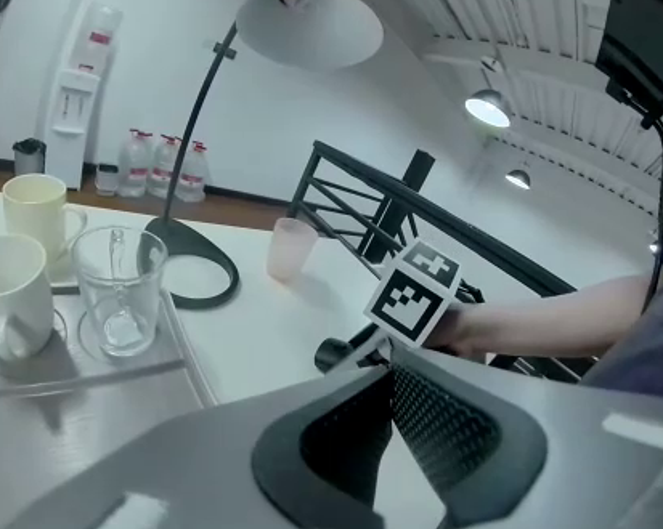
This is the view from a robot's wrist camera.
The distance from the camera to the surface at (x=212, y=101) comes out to 2.0 m.
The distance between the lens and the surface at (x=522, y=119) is 2.7 m.
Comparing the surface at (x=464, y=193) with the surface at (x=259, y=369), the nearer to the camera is the surface at (x=259, y=369).
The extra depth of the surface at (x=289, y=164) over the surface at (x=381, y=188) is 1.6 m.
